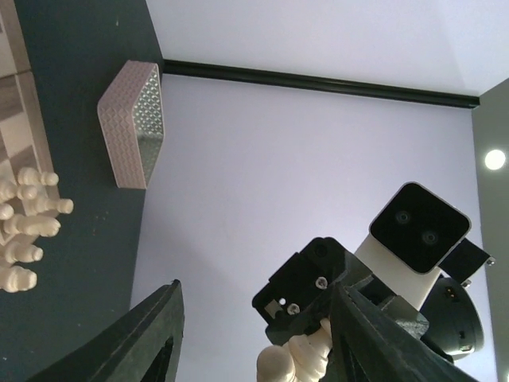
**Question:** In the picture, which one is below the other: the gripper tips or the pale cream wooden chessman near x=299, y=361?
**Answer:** The pale cream wooden chessman near x=299, y=361

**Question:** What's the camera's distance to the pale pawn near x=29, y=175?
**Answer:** 26.0 centimetres

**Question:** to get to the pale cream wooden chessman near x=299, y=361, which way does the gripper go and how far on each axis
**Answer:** Right by 1.4 centimetres, down by 2.7 centimetres and back by 0.1 centimetres

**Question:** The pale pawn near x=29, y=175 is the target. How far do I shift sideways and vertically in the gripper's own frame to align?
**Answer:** Left by 19.4 centimetres and down by 2.8 centimetres

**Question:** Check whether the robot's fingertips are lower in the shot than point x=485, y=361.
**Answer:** No

